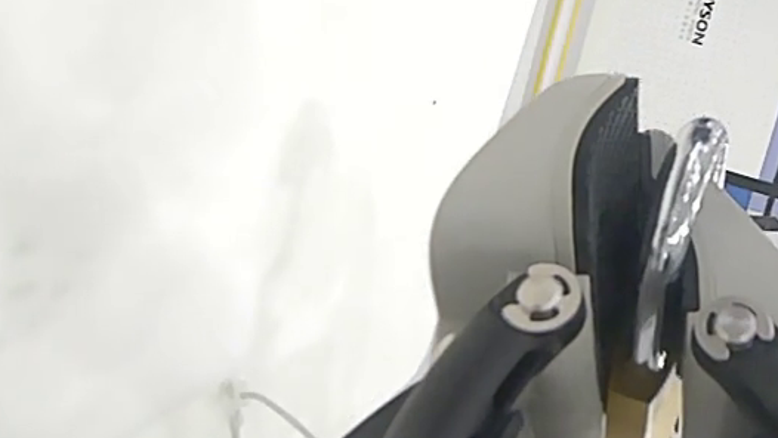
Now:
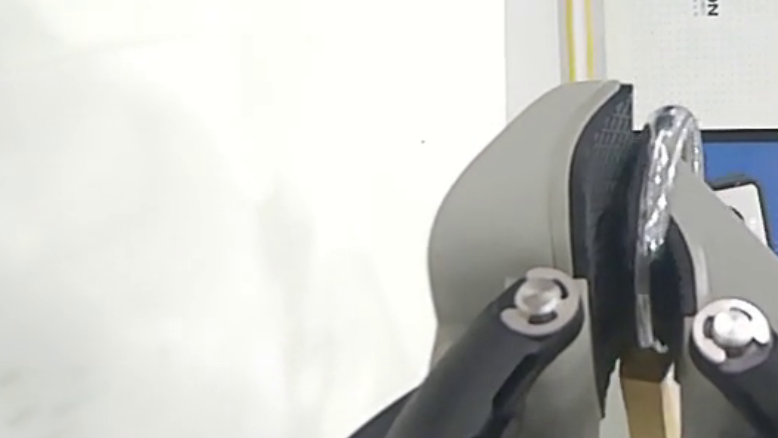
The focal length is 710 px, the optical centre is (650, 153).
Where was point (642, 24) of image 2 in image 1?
[626, 32]
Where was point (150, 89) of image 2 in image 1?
out of view
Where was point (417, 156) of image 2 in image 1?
[429, 111]
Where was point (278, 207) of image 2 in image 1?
[305, 130]
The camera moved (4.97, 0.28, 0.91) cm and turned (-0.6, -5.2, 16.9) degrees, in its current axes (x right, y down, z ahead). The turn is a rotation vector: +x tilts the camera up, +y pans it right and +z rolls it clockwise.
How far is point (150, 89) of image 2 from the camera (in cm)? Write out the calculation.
Match in image 1: out of view, so can't triangulate
Depth ≈ 26.3 cm
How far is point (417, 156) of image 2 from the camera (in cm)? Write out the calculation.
Match in image 1: (429, 111)
Lens distortion: small
Without the rotation = (429, 111) rotated by (0.6, 5.2, -16.9) degrees = (493, 160)
Disparity in x = 493 - 417 = 76 px
Pixels from centre = 493 - 650 = -157 px
Depth = (focal length · move right - pixels from centre · move ahead) / disparity = (710 · 4.97 - (-157) · 0.91) / 76 = (3528.7 - (-142.87)) / 76 = 3671.57 / 76 = 48.3 cm
